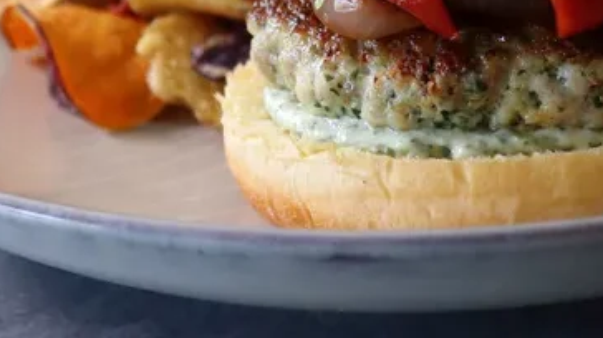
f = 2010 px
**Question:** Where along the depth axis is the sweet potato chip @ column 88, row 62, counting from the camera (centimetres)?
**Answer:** 46.8 centimetres

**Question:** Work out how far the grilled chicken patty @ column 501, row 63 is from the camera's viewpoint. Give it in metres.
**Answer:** 0.386 metres

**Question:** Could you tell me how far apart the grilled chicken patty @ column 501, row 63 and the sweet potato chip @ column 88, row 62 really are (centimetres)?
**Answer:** 12.4 centimetres

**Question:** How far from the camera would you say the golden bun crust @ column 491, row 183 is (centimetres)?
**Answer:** 37.5 centimetres

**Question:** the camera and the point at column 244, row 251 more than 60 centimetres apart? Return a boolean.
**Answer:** False

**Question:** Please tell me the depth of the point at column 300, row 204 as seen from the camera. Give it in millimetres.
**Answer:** 390 millimetres

